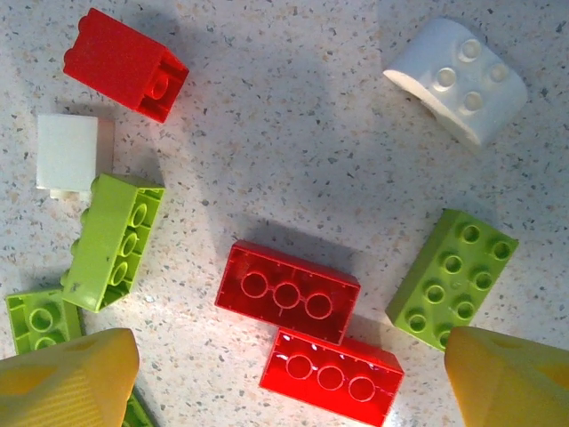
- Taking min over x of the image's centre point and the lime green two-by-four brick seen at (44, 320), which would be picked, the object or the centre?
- the object
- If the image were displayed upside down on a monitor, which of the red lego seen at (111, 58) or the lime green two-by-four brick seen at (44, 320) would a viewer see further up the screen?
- the lime green two-by-four brick
